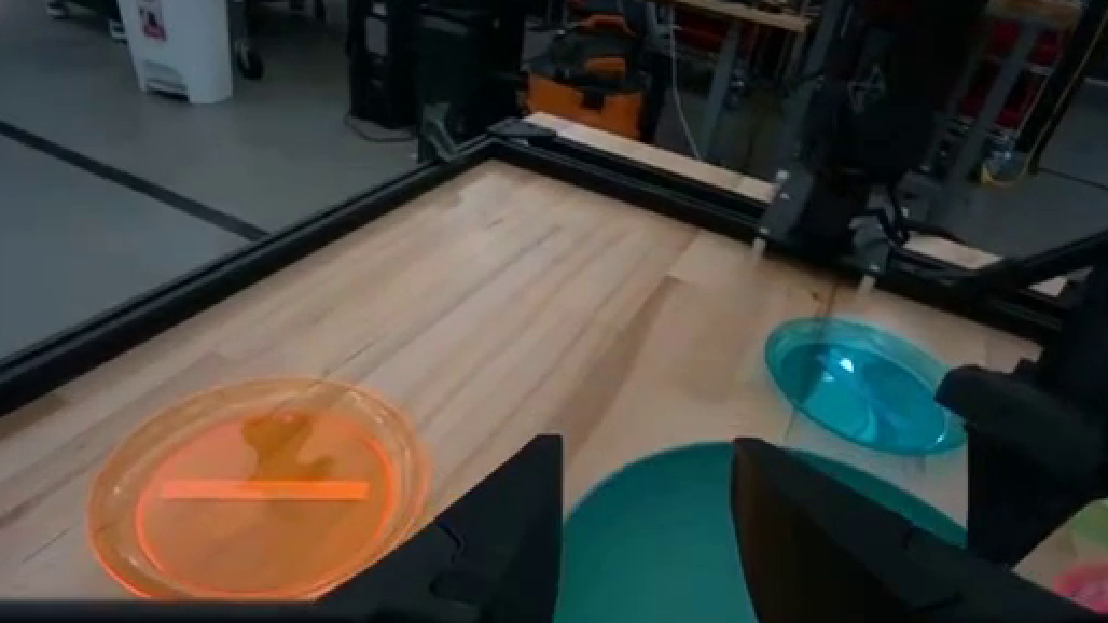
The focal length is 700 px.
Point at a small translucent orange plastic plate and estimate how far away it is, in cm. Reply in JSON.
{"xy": [259, 490], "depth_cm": 36.5}
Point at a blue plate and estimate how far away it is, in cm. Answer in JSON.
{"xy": [859, 380], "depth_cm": 54.6}
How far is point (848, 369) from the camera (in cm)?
55.5
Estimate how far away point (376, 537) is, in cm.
35.4
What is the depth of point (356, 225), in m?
0.614
